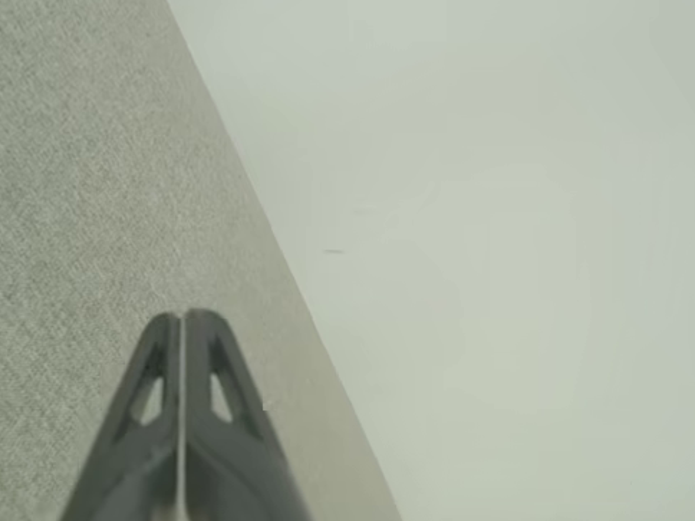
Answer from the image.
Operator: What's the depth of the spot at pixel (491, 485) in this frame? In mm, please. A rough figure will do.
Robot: 808 millimetres
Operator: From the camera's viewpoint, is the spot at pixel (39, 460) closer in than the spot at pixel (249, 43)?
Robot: yes
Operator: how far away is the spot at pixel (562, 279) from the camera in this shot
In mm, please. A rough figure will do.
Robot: 696 millimetres
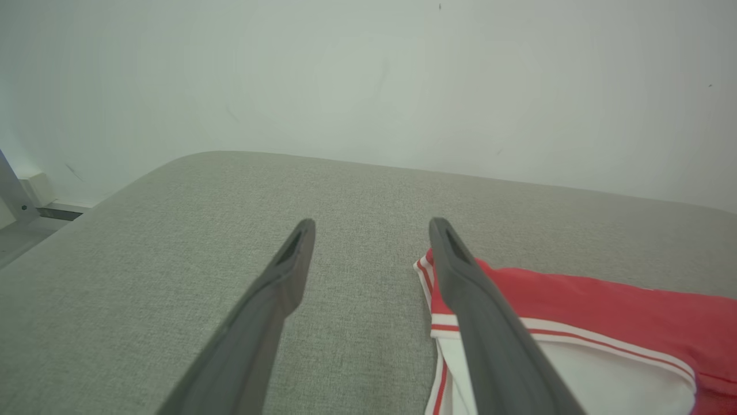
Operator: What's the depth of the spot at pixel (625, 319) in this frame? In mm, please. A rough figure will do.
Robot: 192 millimetres
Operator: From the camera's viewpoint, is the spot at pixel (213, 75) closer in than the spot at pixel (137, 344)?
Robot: no
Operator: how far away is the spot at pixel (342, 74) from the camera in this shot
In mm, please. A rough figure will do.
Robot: 538 millimetres
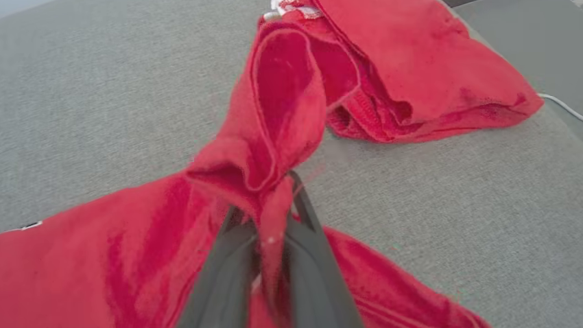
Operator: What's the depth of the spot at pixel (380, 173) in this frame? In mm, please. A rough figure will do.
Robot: 228 millimetres
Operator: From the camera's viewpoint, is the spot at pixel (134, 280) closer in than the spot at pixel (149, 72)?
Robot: yes
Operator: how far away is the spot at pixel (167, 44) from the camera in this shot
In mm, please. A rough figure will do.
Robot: 287 millimetres
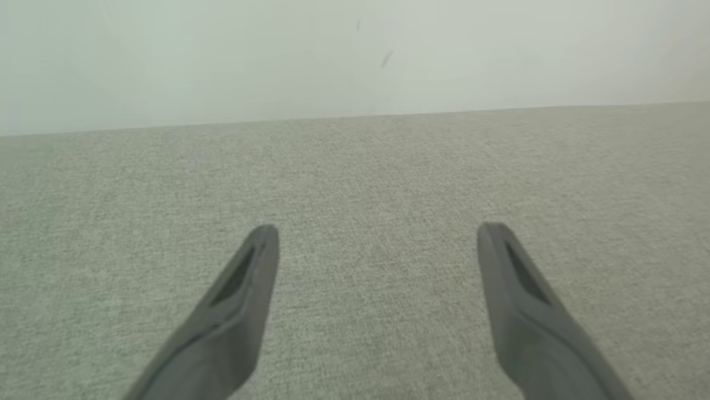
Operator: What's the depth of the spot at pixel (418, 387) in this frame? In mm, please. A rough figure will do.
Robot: 151 millimetres
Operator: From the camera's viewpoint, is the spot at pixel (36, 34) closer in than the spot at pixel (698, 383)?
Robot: no
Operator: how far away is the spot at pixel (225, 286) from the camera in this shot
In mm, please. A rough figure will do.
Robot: 89 millimetres
